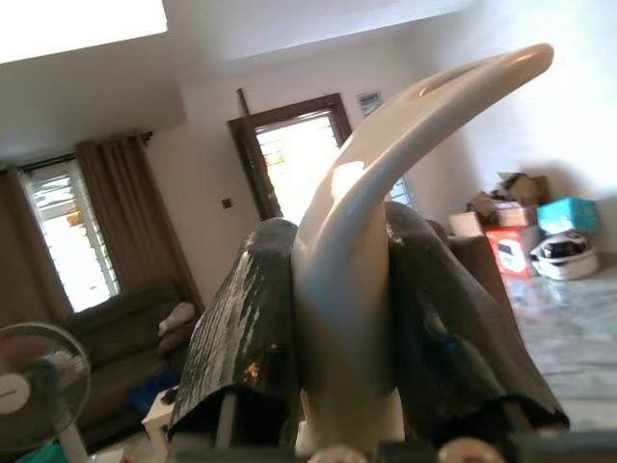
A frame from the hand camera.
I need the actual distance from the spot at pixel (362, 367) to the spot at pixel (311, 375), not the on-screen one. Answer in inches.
0.4 inches
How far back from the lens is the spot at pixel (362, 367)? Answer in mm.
70 millimetres
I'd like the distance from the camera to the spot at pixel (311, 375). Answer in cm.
7.3 centimetres
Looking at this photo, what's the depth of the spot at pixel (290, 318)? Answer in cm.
6.3 centimetres
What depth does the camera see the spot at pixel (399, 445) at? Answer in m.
0.072 metres
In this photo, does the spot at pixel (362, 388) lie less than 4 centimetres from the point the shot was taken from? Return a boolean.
false
